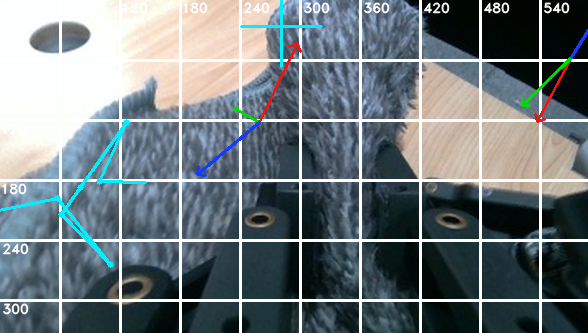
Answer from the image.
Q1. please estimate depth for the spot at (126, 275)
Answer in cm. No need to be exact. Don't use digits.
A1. six centimetres

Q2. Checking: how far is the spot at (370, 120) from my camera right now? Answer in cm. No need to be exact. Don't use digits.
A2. ten centimetres

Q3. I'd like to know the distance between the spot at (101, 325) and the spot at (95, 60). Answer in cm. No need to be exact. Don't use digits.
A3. thirty-four centimetres

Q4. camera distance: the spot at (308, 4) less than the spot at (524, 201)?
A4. yes

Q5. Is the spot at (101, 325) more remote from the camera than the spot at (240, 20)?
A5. no

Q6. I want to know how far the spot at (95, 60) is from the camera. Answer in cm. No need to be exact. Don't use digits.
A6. thirty-three centimetres

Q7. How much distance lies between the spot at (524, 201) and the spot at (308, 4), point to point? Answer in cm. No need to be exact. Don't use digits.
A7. eleven centimetres

